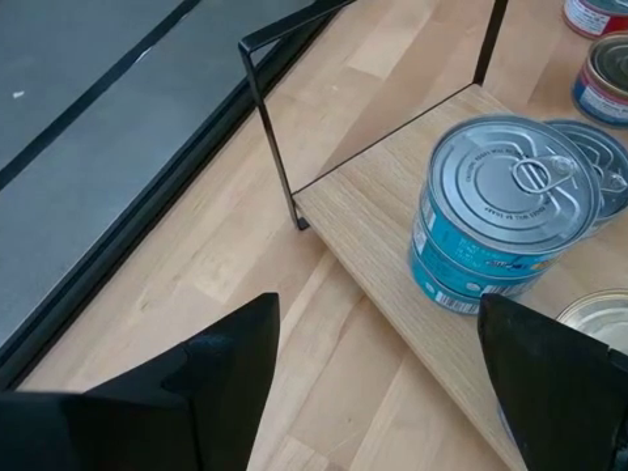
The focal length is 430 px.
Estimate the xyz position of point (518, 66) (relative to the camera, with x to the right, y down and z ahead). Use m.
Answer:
(0.217, -0.180, 0.434)

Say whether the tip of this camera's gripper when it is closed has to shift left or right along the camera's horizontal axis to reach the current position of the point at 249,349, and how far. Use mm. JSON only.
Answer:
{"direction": "left", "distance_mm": 30}

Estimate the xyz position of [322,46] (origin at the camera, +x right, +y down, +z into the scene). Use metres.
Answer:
(0.010, -0.212, 0.476)

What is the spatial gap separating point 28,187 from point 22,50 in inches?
32.52

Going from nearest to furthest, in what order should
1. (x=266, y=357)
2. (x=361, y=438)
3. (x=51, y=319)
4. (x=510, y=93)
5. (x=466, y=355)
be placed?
(x=266, y=357) < (x=466, y=355) < (x=361, y=438) < (x=51, y=319) < (x=510, y=93)

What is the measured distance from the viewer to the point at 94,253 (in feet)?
1.214

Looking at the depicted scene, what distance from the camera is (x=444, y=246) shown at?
8.95 inches

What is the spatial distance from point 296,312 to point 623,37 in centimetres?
39.7

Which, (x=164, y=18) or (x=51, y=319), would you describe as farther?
(x=164, y=18)

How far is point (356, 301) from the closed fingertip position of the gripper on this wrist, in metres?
0.228

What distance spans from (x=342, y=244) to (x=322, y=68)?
0.787 ft

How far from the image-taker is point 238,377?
76mm

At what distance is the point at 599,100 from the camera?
0.375 m

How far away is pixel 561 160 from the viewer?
0.215 m

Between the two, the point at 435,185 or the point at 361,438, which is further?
the point at 361,438

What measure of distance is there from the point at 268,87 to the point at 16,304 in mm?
1387

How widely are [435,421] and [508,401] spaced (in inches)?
8.85

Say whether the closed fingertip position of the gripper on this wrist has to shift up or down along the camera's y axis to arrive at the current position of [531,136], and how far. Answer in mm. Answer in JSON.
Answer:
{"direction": "up", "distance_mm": 74}

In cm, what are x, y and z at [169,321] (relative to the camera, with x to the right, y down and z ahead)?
(-11.5, 6.8, 34.5)

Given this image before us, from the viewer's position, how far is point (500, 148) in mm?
222

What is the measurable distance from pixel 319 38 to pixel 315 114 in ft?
0.375

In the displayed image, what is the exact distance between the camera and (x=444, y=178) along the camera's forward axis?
216 mm

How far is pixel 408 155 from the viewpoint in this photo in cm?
33.9

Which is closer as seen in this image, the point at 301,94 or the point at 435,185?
the point at 435,185

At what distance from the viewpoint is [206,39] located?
1.935 metres

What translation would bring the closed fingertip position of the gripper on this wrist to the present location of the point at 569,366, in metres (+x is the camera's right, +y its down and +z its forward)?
(0.025, 0.002, -0.041)

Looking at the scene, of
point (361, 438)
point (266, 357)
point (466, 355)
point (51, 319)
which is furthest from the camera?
point (51, 319)
